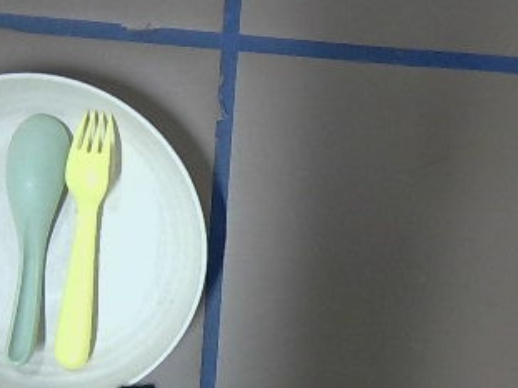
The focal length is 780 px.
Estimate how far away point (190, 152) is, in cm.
47.3
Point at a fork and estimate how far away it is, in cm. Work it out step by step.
Position in the image: (94, 137)
Edges: (67, 366), (95, 112)
Size in pixels = √((95 − 67)² + (366 − 112)²) = 256 px
Actual size ≈ 15.6 cm
Distance from the camera = focal length × actual size ÷ size in pixels = 780 × 15.6 ÷ 256 = 47.5 cm
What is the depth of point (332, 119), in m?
0.471
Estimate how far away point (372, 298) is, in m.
0.494
